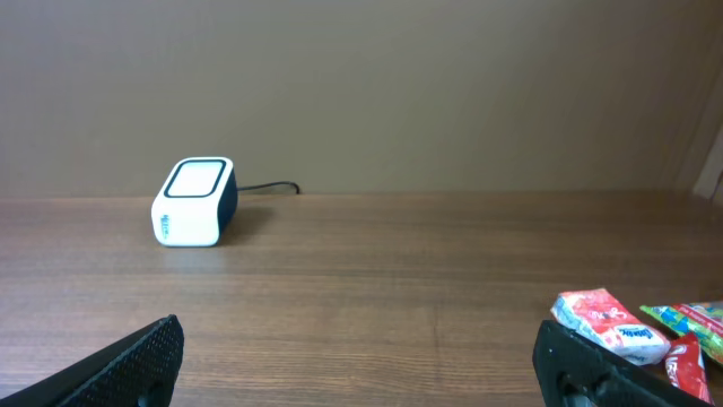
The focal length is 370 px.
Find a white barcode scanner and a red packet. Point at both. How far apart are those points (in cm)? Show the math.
White barcode scanner: at (197, 198), depth: about 48.4 cm
Red packet: at (684, 360), depth: about 28.7 cm
Difference in the image plane: about 48.7 cm
Depth difference = 48.4 - 28.7 = 19.7 cm
Straight-line distance = sqrt(difference in the image plane^2 + depth difference^2) = sqrt(48.7^2 + 19.7^2) = 52.5 cm
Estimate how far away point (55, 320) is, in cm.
37.2
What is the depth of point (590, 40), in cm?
53.2
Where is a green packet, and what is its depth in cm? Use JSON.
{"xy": [696, 318], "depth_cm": 31.5}
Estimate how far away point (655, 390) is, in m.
0.06
